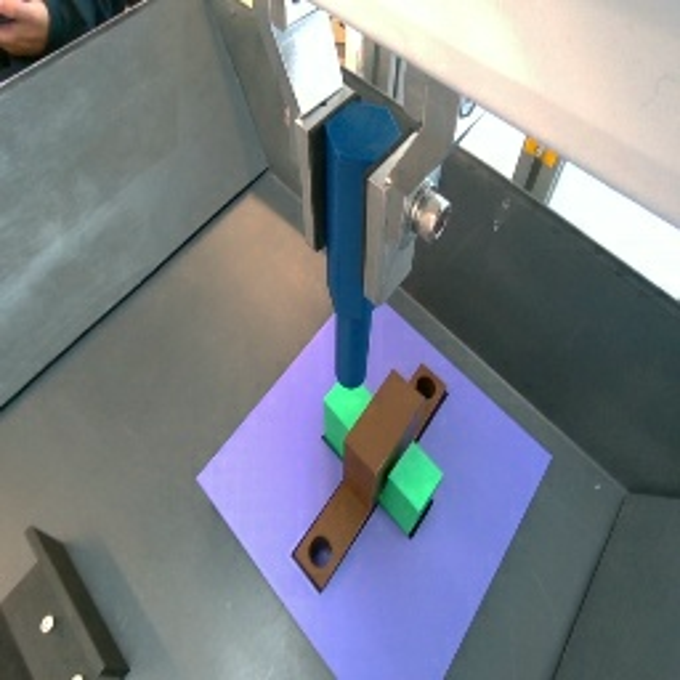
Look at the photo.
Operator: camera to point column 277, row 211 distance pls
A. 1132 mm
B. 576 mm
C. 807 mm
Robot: B
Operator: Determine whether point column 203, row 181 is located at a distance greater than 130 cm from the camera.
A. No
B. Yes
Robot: A
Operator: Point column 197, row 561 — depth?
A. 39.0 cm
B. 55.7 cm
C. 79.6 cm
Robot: A
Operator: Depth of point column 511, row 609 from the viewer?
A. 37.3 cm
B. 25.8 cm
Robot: A
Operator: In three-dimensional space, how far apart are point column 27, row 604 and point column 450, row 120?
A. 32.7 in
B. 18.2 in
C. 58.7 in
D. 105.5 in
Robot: B
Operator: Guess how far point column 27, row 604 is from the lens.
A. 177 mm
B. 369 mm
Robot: B
